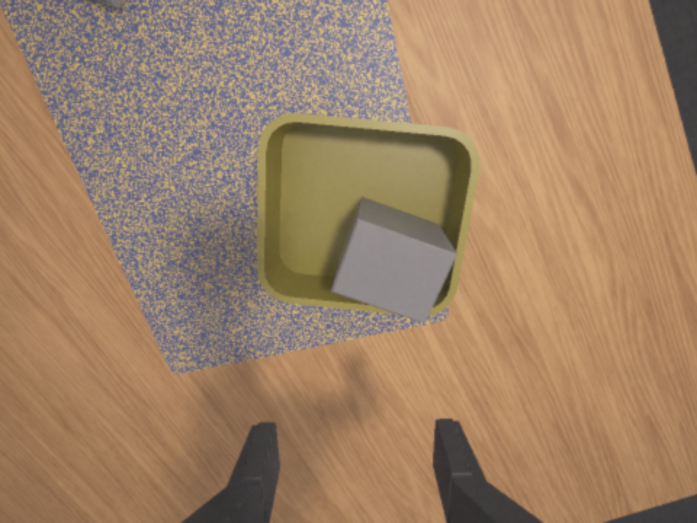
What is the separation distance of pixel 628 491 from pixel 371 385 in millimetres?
286

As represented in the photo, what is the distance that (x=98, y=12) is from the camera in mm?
289

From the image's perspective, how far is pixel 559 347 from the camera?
35.4cm

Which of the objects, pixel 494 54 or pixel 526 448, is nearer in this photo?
pixel 494 54

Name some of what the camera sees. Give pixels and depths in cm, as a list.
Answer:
- bin [330, 191]: 31.8 cm
- block [394, 260]: 24.9 cm

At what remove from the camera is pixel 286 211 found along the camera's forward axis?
0.325m

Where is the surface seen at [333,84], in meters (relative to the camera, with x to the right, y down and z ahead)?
(-0.011, -0.130, 0.295)

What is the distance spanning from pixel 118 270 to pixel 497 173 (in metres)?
0.330

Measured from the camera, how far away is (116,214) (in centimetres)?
33.8

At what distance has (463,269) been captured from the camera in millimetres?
336

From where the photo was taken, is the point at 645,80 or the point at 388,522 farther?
the point at 388,522

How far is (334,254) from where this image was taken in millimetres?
335

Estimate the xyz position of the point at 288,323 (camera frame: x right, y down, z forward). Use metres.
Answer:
(-0.055, 0.056, 0.362)

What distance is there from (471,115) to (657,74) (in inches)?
5.09

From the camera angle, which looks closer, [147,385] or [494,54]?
[494,54]

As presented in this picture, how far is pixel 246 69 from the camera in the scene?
29.5cm

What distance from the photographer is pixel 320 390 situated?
0.384 m
